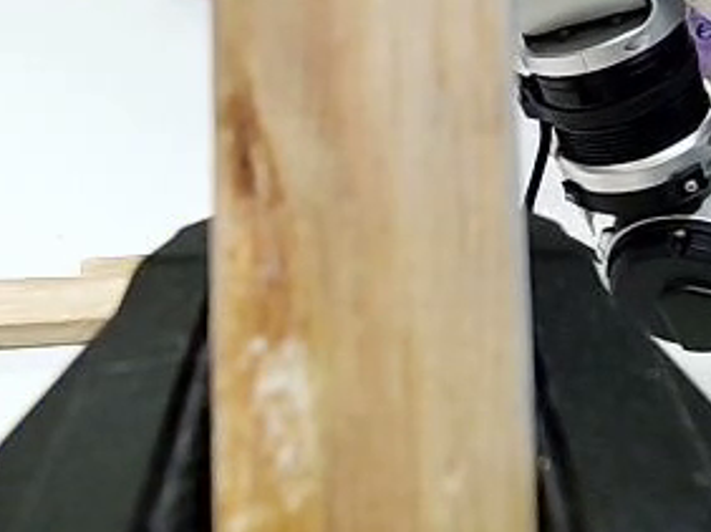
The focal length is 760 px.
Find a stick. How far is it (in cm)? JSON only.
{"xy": [369, 311], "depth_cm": 5.9}
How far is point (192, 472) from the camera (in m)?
0.060
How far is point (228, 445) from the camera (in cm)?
5.8
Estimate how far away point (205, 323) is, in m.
0.070
